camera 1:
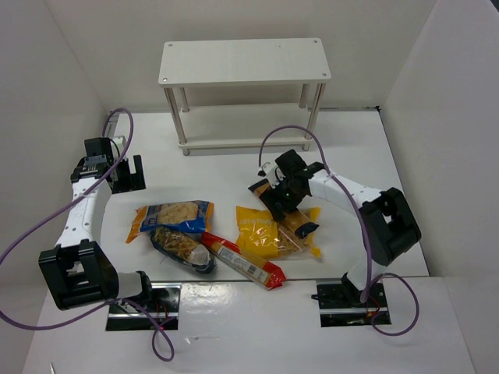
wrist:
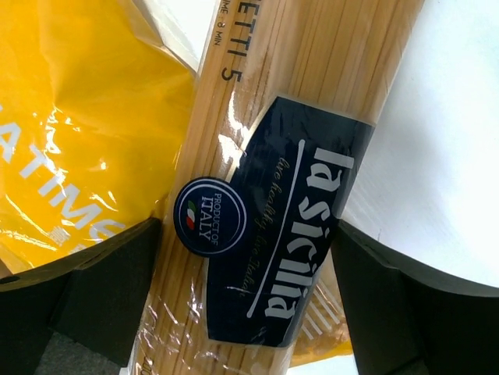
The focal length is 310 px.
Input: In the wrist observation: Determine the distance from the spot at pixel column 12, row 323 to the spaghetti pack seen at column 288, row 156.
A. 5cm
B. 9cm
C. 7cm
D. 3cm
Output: B
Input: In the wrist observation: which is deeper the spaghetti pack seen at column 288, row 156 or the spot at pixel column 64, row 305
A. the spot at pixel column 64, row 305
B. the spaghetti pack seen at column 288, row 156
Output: B
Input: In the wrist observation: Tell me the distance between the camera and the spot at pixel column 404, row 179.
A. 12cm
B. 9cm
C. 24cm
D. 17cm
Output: D
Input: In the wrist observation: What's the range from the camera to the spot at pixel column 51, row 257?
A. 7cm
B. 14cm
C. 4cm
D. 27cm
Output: B
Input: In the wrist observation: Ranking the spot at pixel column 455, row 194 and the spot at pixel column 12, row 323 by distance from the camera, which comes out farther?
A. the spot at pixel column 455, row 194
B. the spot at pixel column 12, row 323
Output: A
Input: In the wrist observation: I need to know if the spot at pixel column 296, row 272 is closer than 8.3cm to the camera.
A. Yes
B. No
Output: B
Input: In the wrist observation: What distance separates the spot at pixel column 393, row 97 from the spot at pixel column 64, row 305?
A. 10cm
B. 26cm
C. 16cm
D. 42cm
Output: C
